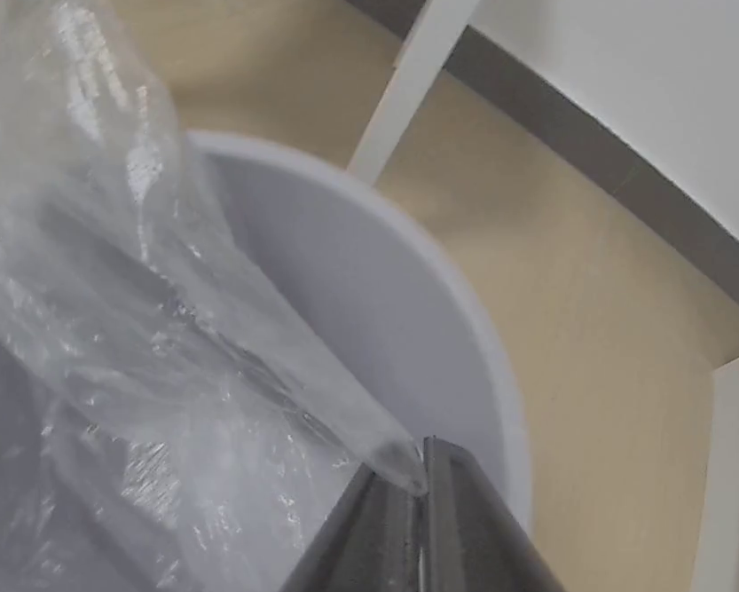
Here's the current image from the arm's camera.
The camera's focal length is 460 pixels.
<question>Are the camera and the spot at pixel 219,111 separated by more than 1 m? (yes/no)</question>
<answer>No</answer>
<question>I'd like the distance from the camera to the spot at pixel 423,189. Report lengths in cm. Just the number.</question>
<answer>56.3</answer>
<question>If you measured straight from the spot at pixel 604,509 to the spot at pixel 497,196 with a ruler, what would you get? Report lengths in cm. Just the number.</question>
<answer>41.1</answer>
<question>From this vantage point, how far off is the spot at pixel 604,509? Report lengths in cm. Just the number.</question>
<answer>43.8</answer>
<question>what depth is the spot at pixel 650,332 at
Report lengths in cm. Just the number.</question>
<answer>59.1</answer>
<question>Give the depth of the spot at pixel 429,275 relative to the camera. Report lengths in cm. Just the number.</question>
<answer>19.4</answer>
